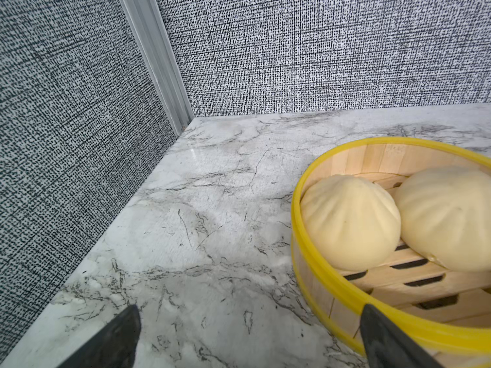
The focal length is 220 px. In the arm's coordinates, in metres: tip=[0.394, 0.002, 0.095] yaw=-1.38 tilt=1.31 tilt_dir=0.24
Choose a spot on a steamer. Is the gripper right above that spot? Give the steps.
Steamer: pixel (297, 212)
Going straight down, the gripper lands at: (263, 364)
Offset right in the image ≈ 0.034 m
Offset up in the image ≈ 0.067 m
Image right, in the arm's axes = (cos(yaw), sin(yaw)) = (cos(-1.38), sin(-1.38)) = (0.190, -0.982)
Image up, in the arm's axes = (-sin(yaw), cos(yaw)) = (0.982, 0.190)
Move = offset right × image right + offset up × image up = 0.034 × (0.190, -0.982) + 0.067 × (0.982, 0.190) = (0.072, -0.021) m
Target = tip + move = (0.394, 0.002) + (0.072, -0.021) = (0.466, -0.019) m
Distance to move = √(0.072² + (-0.021)²) = 0.075 m
Lined up (within 0.02 m)? 0.075 ≥ 0.02, so no
